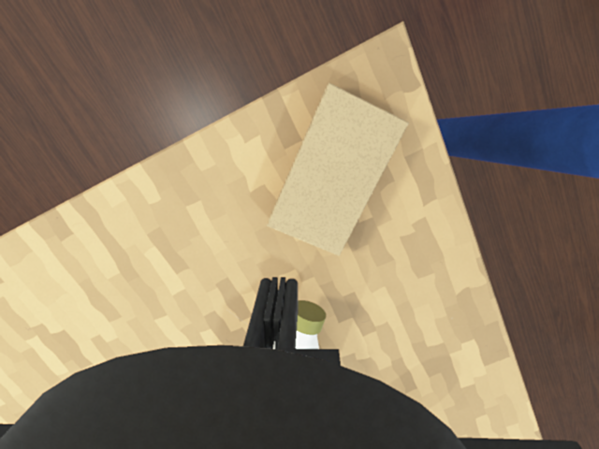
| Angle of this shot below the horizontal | 73 degrees |
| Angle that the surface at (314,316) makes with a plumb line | 1 degree |
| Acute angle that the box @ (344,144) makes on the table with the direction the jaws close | 66 degrees |
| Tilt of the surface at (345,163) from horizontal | 0 degrees |
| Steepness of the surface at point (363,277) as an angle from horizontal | 0 degrees |
